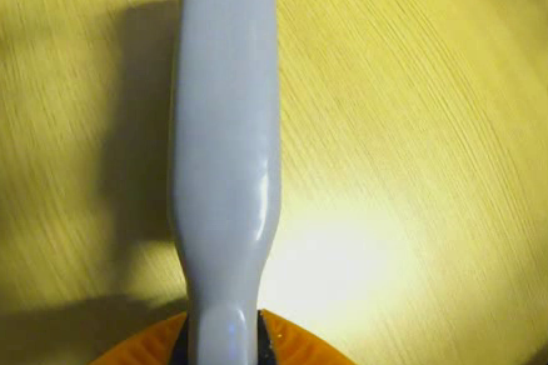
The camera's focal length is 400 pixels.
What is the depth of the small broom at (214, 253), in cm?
10.2
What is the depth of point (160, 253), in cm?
16.4
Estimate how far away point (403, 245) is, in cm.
18.6
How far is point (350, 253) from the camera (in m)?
0.180
